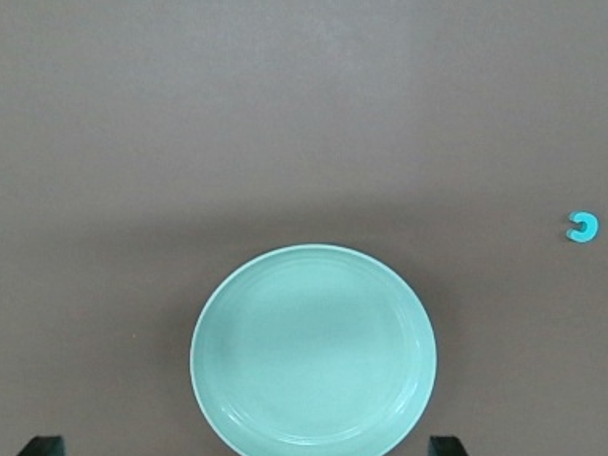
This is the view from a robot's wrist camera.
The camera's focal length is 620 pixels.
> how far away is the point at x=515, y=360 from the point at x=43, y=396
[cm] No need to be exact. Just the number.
40
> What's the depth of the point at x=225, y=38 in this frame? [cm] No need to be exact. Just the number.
47
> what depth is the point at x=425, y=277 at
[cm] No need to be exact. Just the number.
51
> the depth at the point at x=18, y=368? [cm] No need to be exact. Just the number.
51
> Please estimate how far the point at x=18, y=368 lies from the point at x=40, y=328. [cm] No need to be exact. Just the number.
4
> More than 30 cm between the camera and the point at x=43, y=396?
Yes.
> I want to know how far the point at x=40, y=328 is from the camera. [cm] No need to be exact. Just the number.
50
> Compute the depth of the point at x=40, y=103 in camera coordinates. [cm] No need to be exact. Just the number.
47
